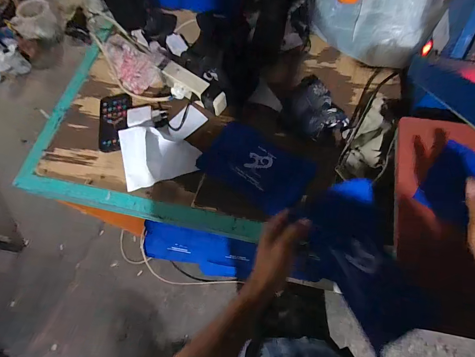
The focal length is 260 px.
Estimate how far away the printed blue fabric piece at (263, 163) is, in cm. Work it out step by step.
Opposite edges: (214, 139), (302, 196)
Physical size ≈ 25.1 cm
Size in the image = √((302 − 214)² + (196 − 139)²) = 105 px
Distance = focal length × physical size / size in the image = 260 × 25.1 / 105 = 62.2 cm
